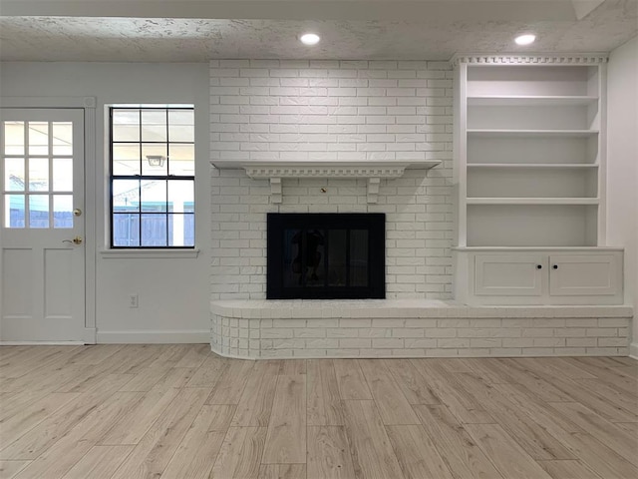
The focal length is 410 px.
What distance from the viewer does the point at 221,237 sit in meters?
3.75

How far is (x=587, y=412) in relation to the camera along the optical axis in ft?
7.56

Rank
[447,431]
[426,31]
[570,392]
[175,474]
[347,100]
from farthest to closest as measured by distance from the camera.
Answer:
1. [347,100]
2. [426,31]
3. [570,392]
4. [447,431]
5. [175,474]

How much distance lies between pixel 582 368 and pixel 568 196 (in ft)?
5.15

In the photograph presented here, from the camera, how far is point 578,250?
3459 millimetres

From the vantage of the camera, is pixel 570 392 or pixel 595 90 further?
pixel 595 90

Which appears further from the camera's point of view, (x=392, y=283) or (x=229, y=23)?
(x=392, y=283)

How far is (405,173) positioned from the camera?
3.80 meters

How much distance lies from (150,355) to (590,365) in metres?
3.48

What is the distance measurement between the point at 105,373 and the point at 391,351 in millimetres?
2170

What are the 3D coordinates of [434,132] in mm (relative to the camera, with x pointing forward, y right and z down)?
(3789, 1052, -980)

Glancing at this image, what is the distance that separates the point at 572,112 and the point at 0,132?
5231 mm

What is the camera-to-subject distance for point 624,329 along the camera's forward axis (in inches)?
135

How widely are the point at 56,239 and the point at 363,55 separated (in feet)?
10.5

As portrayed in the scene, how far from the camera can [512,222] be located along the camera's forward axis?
3.81 meters

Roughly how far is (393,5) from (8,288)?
13.3 ft

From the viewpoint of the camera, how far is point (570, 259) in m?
3.47

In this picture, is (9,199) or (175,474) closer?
(175,474)

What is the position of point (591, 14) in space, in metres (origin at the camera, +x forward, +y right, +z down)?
(2.92, 1.92, -1.58)

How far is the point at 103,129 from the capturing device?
376 cm

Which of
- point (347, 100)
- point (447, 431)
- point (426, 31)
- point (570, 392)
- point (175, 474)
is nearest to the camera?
point (175, 474)

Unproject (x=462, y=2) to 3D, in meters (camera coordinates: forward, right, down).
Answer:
(2.99, 1.03, -1.71)

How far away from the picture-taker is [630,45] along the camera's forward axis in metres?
3.34
